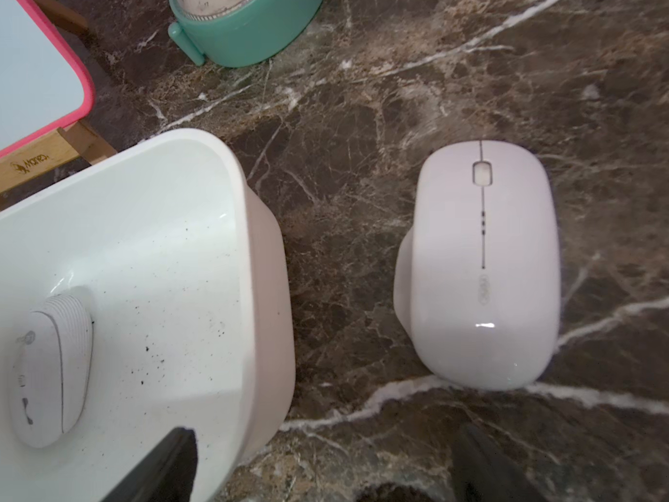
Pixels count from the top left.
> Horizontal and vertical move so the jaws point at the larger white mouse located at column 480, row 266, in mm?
65 right, 27 up
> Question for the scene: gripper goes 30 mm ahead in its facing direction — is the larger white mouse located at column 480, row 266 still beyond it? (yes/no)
Yes.
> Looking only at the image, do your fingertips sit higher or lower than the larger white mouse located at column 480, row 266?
Lower.
